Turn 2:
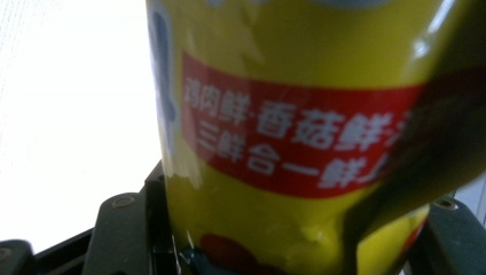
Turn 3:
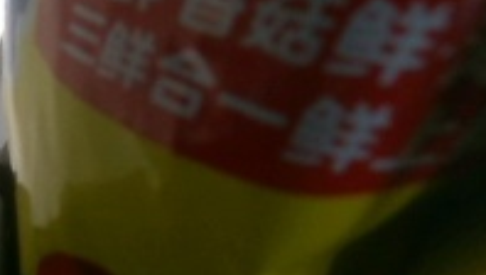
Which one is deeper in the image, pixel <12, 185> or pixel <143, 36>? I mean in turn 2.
Pixel <143, 36>.
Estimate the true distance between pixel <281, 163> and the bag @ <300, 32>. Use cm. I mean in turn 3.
1.3cm.
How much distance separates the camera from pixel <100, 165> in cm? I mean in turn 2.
26.8cm.
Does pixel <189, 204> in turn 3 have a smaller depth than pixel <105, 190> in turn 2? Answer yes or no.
Yes.
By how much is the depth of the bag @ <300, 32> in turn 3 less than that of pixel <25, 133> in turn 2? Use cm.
12.7cm.
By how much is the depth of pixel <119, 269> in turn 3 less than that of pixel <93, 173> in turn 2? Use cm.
19.6cm.
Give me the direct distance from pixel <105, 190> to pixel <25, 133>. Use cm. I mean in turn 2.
12.8cm.
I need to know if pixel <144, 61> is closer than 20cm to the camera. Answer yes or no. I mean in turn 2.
No.
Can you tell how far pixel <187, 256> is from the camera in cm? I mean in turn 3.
6.0cm.
